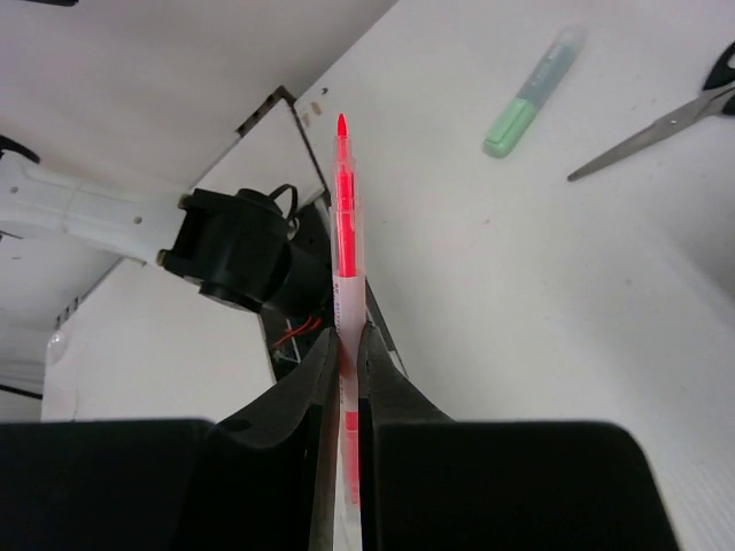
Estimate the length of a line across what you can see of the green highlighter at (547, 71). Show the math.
Physical size: about 12.9 cm
Edge pixels: (490, 154), (579, 26)
Size in the image = sqrt((579 - 490)^2 + (154 - 26)^2) = 156 px
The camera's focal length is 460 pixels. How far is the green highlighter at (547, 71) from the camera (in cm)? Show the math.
Distance = focal length * physical size / size in the image = 460 * 12.9 / 156 = 38.0 cm
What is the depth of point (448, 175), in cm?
39.9
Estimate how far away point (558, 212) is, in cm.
32.8
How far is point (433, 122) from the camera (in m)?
0.432
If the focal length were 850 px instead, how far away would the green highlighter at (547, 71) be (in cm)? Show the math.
Distance = focal length * physical size / size in the image = 850 * 12.9 / 156 = 70.3 cm
